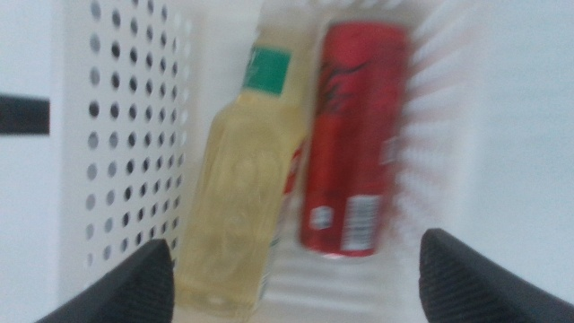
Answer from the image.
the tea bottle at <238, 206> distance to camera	23.4 centimetres
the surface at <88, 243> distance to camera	20.6 centimetres
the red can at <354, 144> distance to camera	24.4 centimetres
